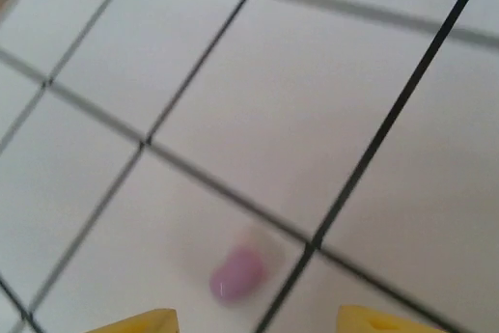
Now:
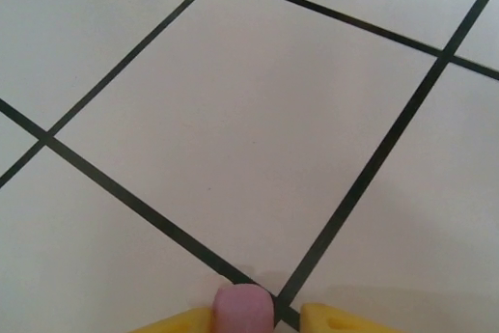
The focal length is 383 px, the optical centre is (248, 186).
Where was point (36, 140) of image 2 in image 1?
[136, 148]
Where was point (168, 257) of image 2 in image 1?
[238, 222]
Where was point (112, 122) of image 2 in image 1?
[188, 126]
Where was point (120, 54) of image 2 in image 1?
[187, 70]
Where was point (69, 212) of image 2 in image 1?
[168, 197]
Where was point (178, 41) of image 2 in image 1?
[229, 52]
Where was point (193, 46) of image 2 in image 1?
[241, 55]
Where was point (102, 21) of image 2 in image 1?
[170, 44]
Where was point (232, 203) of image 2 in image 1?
[280, 178]
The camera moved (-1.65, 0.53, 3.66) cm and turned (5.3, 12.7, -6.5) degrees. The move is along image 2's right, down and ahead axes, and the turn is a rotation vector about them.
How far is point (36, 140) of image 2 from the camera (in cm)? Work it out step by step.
Same point in image 1: (136, 148)
Lens distortion: small
With the camera's turn undone = (136, 148) rotated by (-5.3, -12.7, 6.5) degrees = (41, 163)
Shift in y = 163 − 140 = 23 px
Pixels from centre = 163 − 186 = -23 px
Depth = (focal length × move down − pixels from centre × move ahead) ÷ shift = (383 × 0.53 − (-23) × 3.66) ÷ 23 = (202.99 − (-84.18)) ÷ 23 = 287.17 ÷ 23 = 12.5 cm
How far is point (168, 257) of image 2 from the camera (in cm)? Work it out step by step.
Same point in image 1: (238, 222)
Lens distortion: small
With the camera's turn undone = (238, 222) rotated by (-5.3, -12.7, 6.5) degrees = (144, 254)
Shift in x = 144 − 168 = -24 px
Pixels from centre = 144 − 248 = -104 px
Depth = (focal length × move right − pixels from centre × move ahead) ÷ shift = (383 × (-1.65) − (-104) × 3.66) ÷ (-24) = (-631.95 − (-380.64)) ÷ (-24) = -251.31 ÷ (-24) = 10.5 cm
